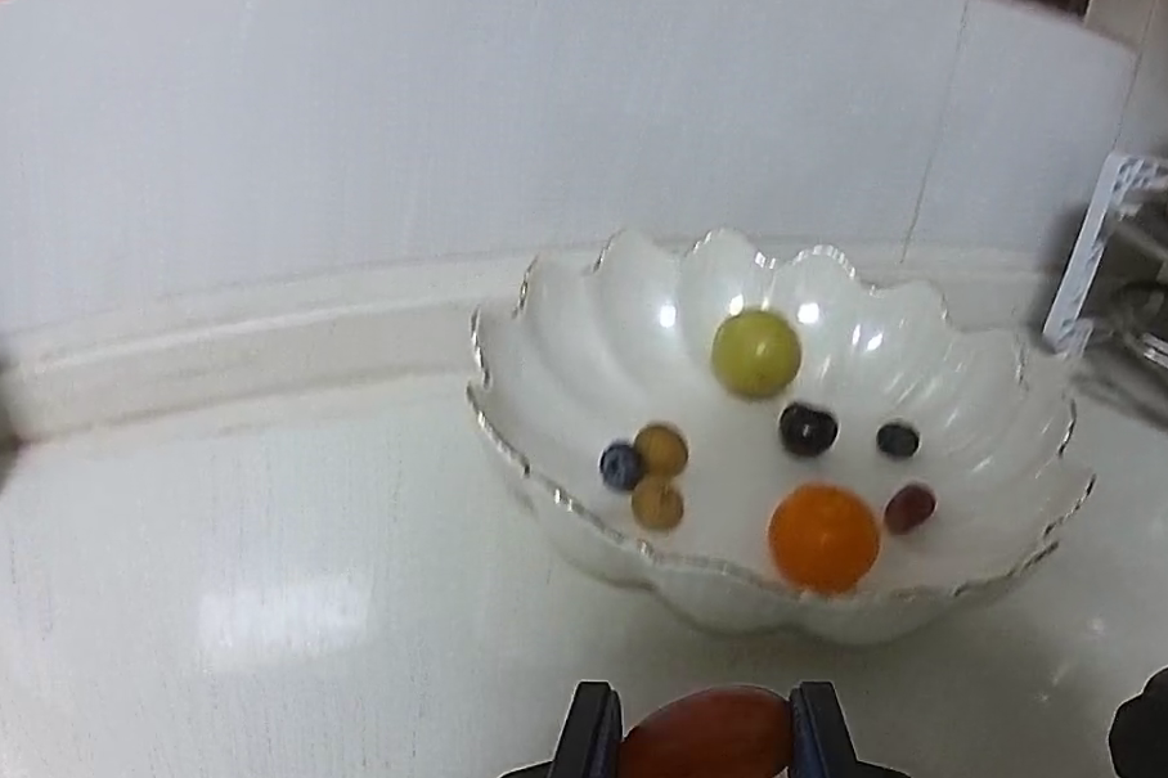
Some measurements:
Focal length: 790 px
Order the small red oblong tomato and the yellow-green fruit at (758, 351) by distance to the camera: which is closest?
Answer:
the small red oblong tomato
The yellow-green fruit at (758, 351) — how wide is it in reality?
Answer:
~4.7 cm
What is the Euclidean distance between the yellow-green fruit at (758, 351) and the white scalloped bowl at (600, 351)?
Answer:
~8.4 cm
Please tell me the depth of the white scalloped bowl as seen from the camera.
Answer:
~41.7 cm
